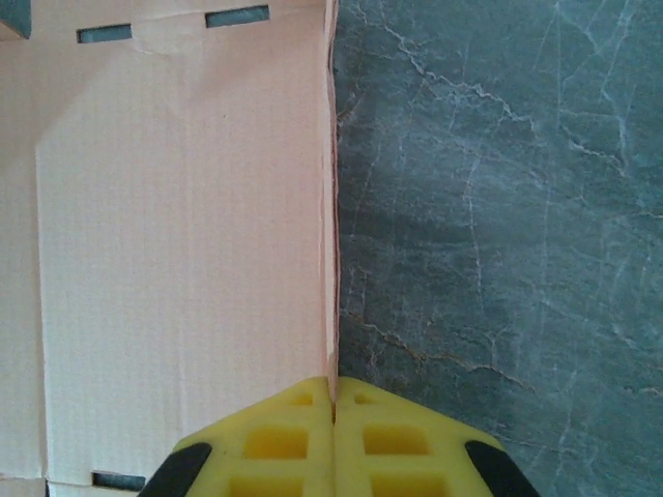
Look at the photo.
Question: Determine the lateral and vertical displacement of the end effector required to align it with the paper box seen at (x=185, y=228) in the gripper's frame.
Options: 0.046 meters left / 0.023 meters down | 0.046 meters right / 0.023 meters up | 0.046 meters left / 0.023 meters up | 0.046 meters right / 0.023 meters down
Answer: 0.046 meters left / 0.023 meters up

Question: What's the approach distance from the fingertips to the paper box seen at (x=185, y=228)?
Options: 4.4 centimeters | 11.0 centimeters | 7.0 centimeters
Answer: 4.4 centimeters

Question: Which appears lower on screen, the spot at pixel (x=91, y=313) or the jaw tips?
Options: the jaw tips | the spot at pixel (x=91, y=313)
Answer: the jaw tips

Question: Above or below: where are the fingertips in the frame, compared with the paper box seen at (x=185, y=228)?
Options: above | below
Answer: below

